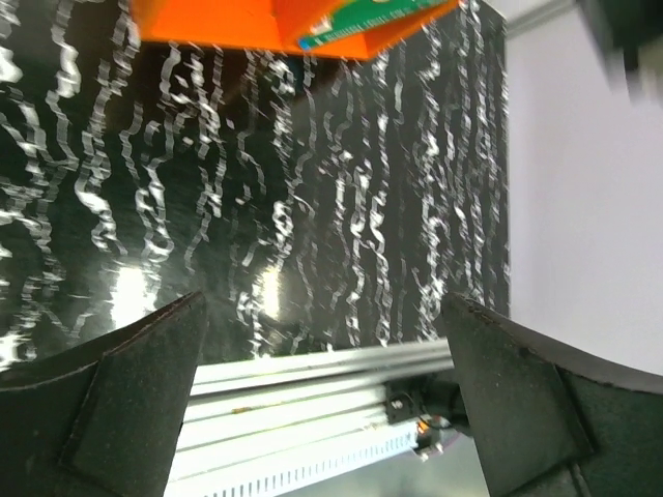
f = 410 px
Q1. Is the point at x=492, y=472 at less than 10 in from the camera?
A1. Yes

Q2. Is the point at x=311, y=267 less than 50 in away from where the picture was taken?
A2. Yes

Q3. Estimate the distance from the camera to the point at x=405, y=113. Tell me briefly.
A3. Maybe 27.1 in.

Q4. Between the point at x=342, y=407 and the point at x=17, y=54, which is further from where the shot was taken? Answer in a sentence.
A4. My answer is the point at x=342, y=407.

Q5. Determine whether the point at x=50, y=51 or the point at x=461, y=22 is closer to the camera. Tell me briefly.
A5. Looks like the point at x=50, y=51.

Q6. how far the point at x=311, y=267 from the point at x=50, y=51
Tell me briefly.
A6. approx 14.4 in

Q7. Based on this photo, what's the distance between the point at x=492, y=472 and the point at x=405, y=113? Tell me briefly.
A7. About 25.8 in.

